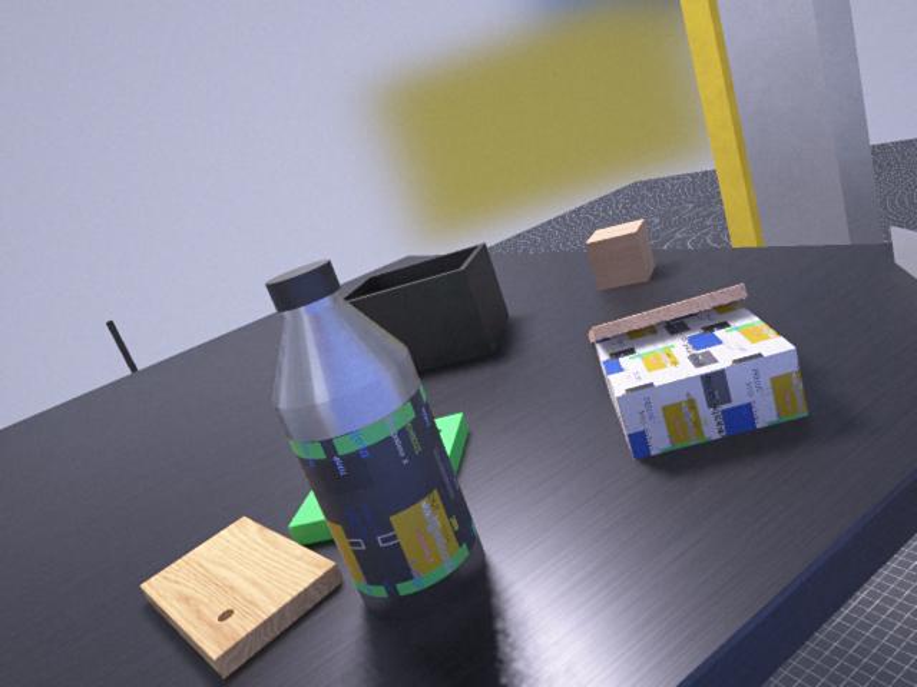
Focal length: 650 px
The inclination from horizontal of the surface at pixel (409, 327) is 90°.
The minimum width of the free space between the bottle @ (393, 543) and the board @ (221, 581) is 1.5 centimetres.
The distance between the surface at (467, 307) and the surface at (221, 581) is 32.4 centimetres.
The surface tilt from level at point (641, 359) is 0°.
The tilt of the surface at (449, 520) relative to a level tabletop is 90°.
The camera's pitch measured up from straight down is 73°.
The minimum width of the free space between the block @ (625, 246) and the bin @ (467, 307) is 9.9 centimetres.
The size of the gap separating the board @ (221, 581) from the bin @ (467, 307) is 23.9 centimetres.
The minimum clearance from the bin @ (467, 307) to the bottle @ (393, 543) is 27.6 centimetres.
